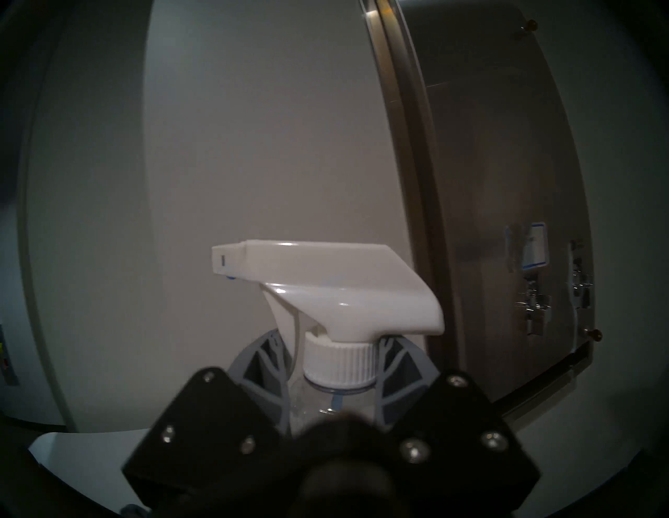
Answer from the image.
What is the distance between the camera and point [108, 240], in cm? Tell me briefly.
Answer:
Point [108, 240] has a depth from the camera of 24.2 centimetres.
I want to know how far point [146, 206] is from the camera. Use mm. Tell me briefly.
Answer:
Point [146, 206] lies at roughly 250 millimetres from the camera.
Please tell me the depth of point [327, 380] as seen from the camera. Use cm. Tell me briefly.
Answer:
Seen from the camera, point [327, 380] lies at a depth of 10.2 centimetres.
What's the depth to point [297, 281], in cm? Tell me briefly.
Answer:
Point [297, 281] is at a depth of 10.2 centimetres.
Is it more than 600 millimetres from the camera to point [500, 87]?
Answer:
No.
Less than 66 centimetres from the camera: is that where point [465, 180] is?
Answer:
Yes.
